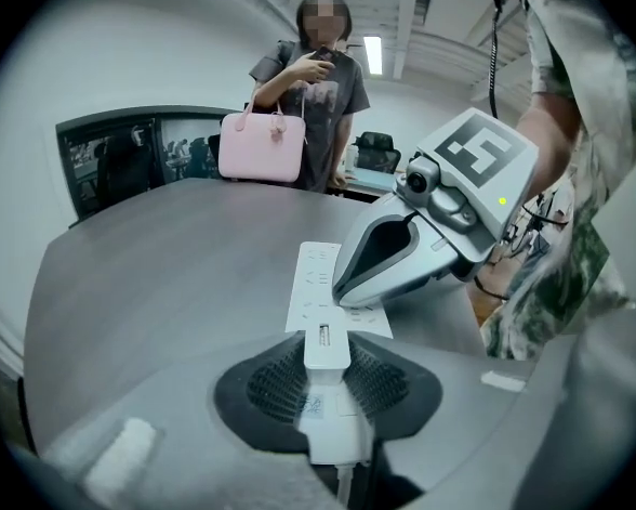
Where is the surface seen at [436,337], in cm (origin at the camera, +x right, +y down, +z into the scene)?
(12.5, 8.8, 14.0)

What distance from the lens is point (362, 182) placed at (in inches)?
32.37

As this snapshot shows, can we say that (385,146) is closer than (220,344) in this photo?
No

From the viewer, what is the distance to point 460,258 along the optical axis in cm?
9.8

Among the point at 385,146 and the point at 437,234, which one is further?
the point at 385,146

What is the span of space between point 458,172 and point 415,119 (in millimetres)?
3759

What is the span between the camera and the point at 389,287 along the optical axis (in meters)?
0.12

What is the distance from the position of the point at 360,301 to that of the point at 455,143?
15.0 cm

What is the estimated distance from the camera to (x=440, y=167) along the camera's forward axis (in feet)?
0.31

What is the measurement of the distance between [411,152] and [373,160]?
2.19m

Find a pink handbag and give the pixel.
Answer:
(262, 153)

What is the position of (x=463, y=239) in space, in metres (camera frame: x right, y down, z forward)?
(0.106, -0.011, 0.095)

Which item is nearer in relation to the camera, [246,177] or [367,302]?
[367,302]

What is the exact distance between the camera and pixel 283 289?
0.18 m

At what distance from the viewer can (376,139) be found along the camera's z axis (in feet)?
4.01

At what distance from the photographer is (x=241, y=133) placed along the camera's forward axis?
0.52 metres

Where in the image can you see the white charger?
(328, 342)

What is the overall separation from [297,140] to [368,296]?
2.177 feet

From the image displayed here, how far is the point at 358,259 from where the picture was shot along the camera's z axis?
0.14 m
